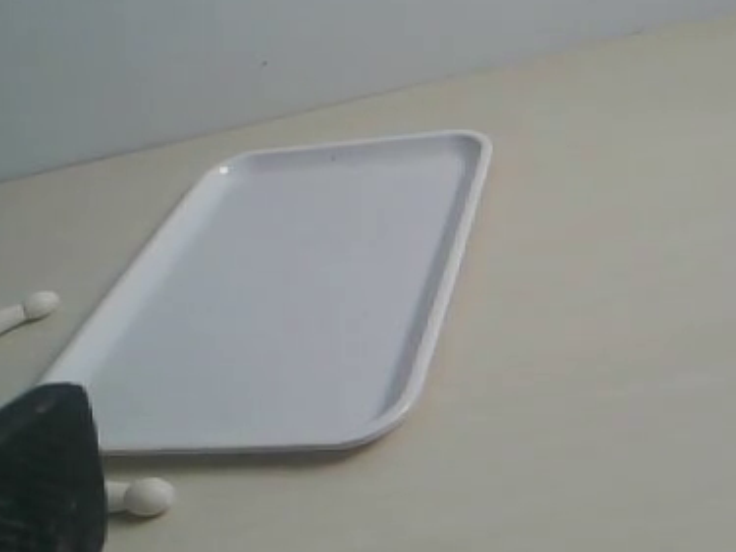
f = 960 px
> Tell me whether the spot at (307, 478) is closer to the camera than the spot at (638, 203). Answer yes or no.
Yes
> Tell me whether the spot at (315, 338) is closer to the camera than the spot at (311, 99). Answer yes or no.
Yes
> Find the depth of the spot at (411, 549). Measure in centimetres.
36.4 centimeters
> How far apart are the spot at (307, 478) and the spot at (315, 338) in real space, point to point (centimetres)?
8.9 centimeters
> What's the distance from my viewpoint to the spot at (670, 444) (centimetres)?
36.7 centimeters
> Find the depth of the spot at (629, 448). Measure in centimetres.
37.1 centimeters
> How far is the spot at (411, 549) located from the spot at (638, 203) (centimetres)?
22.9 centimeters
